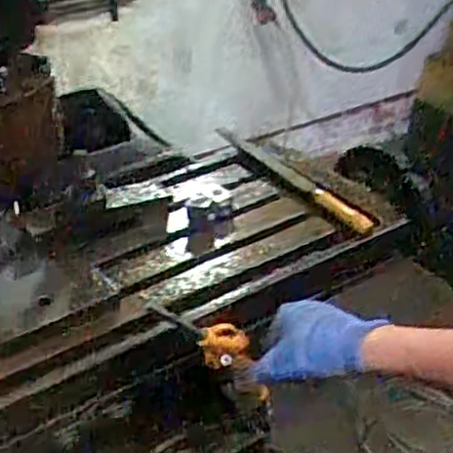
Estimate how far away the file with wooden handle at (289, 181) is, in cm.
83.4
